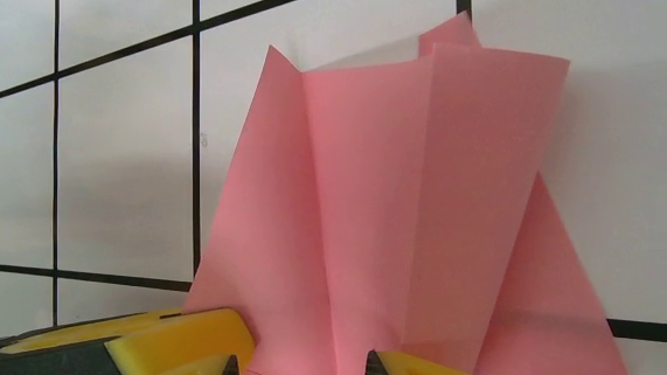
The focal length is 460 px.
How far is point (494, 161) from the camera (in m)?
0.108
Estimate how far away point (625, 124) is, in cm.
10.3
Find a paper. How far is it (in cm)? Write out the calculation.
Pixel: (388, 220)
Endpoints: (192, 289), (560, 220)
Size in pixels = sqrt((560 - 192)^2 + (289 - 220)^2) = 374 px
Real size ≈ 10.0 cm
Depth = focal length * real size / size in pixels = 460 * 10.0 / 374 = 12.3 cm
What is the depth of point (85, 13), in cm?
22.0
